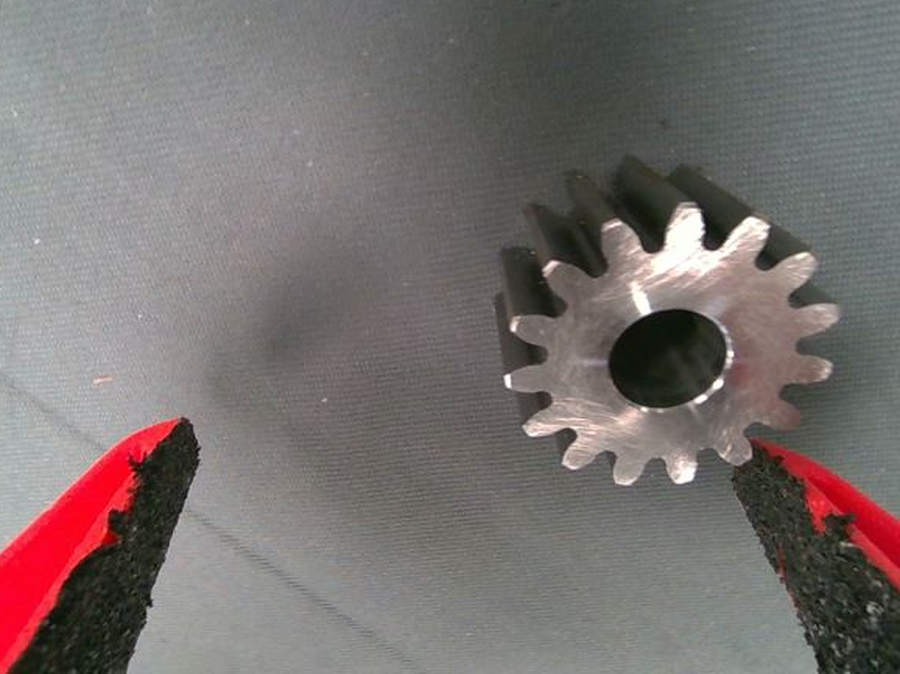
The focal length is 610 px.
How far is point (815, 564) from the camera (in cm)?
7.8
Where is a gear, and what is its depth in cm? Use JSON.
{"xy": [673, 340], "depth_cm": 8.2}
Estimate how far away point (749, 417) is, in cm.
7.9
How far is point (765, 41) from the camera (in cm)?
8.1
